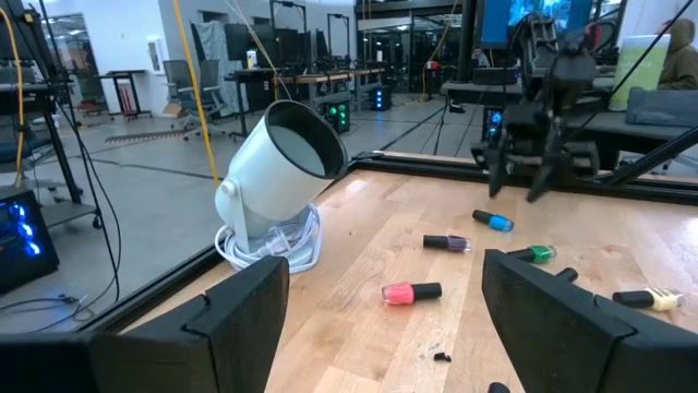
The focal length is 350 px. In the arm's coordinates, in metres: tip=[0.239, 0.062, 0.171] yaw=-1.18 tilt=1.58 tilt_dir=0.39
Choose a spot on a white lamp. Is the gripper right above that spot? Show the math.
White lamp: pixel (289, 159)
Spot straight below the gripper: below the picture
Error right in the picture ~ -0.073 m
Error up in the picture ~ 0.248 m
Picture right, in the arm's axes = (cos(yaw), sin(yaw)) = (cos(-1.18), sin(-1.18)) = (0.381, -0.925)
Picture up, in the arm's axes = (-sin(yaw), cos(yaw)) = (0.925, 0.381)
Move = error right * picture right + error up * picture up = -0.073 * (0.381, -0.925) + 0.248 * (0.925, 0.381) = (0.202, 0.162) m
New position = tip + move = (0.239, 0.062) + (0.202, 0.162) = (0.441, 0.224) m
Length of the move = sqrt(0.202**2 + 0.162**2) = 0.259 m
Lined up (within 0.02 m)? 0.259 >= 0.02, so no
